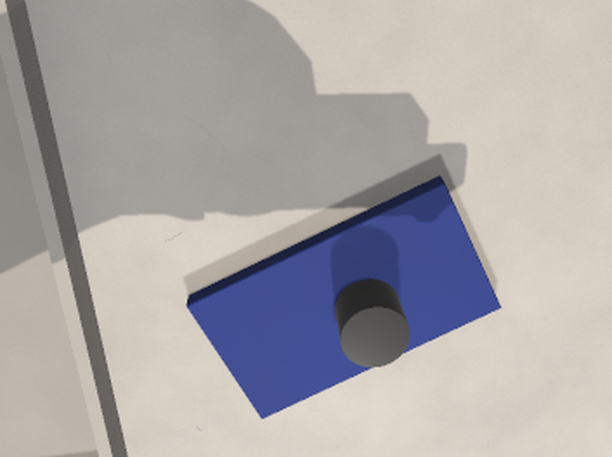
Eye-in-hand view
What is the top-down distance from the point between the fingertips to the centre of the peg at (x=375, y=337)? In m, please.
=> 0.041m
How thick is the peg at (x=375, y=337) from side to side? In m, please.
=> 0.026m
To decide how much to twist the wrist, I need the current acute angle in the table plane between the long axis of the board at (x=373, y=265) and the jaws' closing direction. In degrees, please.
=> 26 degrees
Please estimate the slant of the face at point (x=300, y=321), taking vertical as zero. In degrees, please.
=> 90 degrees
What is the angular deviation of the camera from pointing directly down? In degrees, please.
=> 25 degrees
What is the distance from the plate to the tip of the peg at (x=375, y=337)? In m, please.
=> 0.022m
